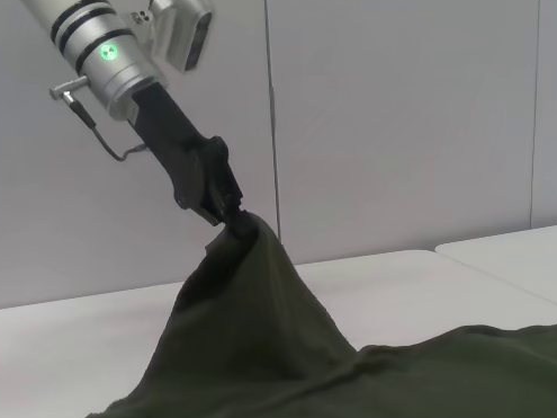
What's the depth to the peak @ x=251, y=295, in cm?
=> 55.1 centimeters
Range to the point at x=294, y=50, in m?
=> 0.808 meters
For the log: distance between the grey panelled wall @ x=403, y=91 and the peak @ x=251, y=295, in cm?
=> 42.6 centimeters
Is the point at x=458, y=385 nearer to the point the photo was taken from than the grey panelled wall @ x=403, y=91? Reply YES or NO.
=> YES
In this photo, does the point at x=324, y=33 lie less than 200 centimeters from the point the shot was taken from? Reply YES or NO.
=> YES
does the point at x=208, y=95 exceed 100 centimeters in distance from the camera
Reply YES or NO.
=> NO
